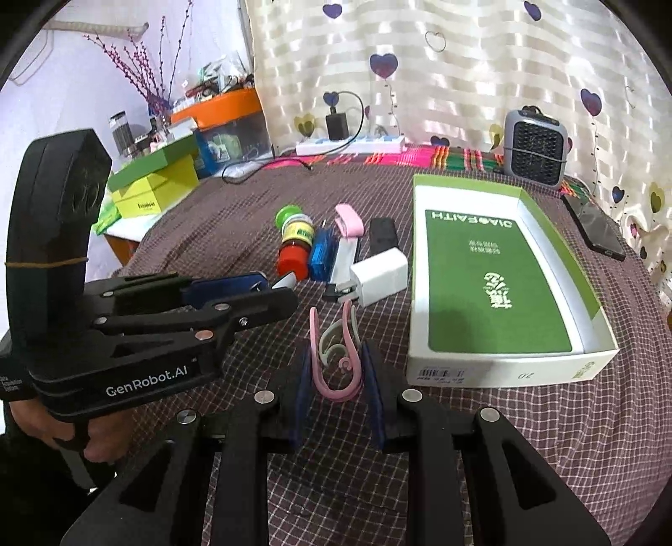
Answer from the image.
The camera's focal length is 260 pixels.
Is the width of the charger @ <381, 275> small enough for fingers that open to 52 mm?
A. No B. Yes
B.
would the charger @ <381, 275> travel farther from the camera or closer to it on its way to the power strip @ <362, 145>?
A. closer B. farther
B.
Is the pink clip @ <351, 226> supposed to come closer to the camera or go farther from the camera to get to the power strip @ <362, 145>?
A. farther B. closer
A.
